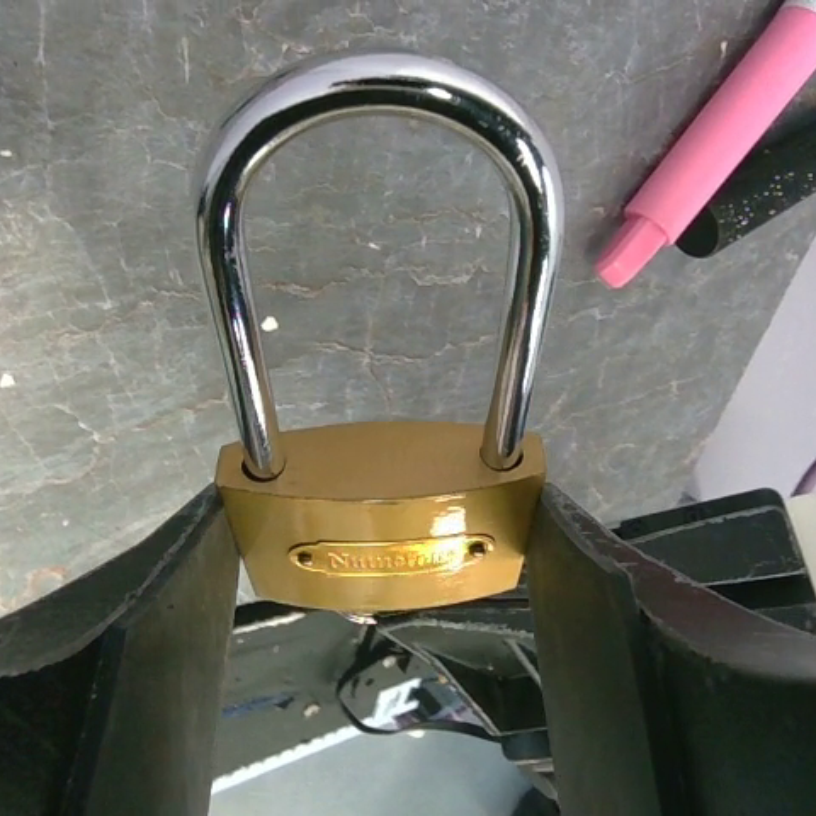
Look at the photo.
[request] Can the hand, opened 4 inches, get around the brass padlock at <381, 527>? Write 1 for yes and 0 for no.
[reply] 1
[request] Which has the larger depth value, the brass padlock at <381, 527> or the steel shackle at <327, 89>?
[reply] the brass padlock
